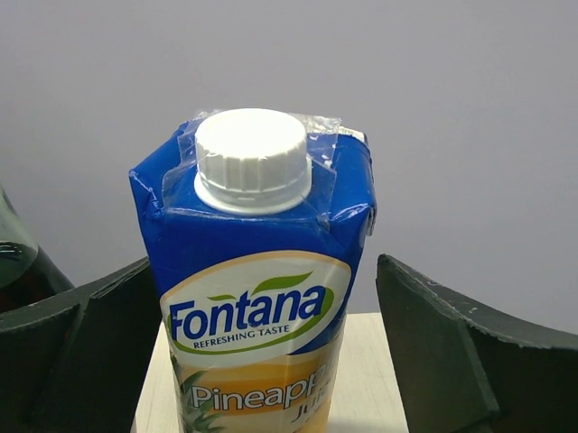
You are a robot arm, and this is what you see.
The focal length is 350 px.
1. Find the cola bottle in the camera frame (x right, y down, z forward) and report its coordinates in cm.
(-7.9, 1.9, 10.7)
